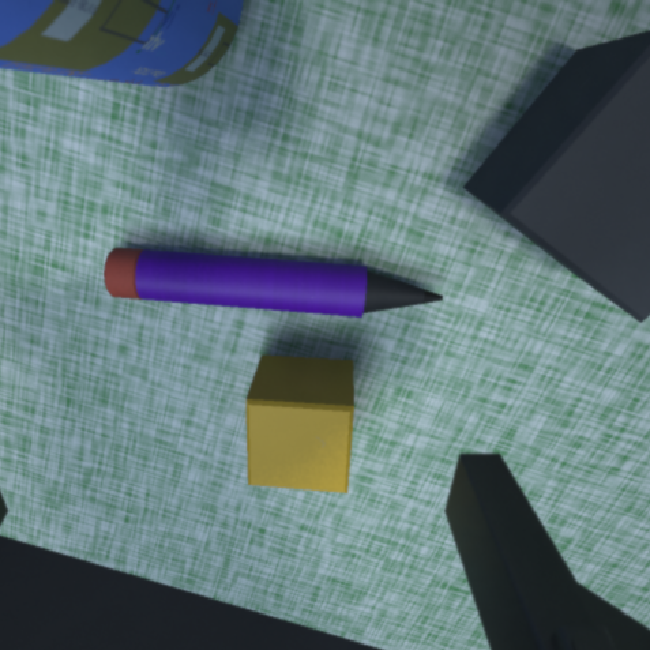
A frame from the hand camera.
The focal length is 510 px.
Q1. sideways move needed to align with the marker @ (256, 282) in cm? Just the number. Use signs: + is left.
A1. -0.2

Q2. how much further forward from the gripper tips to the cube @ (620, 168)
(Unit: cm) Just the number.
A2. 4.8

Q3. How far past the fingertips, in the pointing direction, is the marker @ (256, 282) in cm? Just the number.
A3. 8.4

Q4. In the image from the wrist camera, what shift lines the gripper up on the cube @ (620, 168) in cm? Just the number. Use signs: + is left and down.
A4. [-8.9, -4.8]

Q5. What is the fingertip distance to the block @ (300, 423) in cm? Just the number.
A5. 7.0

